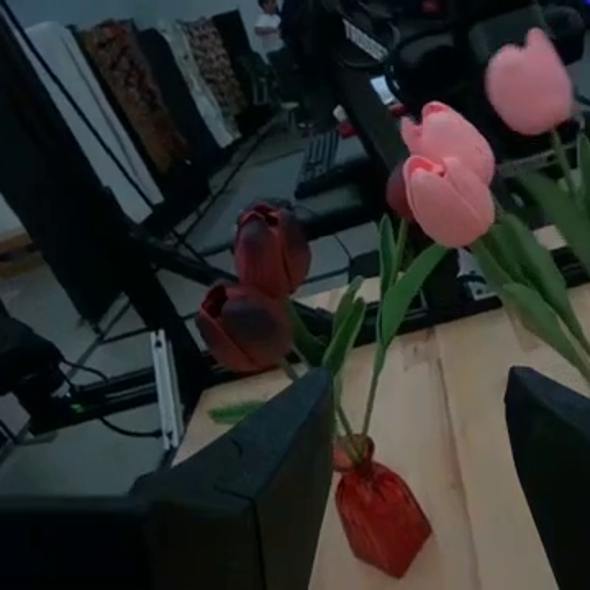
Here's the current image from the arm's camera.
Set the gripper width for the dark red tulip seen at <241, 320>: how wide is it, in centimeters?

about 3.7 centimeters

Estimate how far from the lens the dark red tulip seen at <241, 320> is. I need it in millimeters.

about 200 millimeters

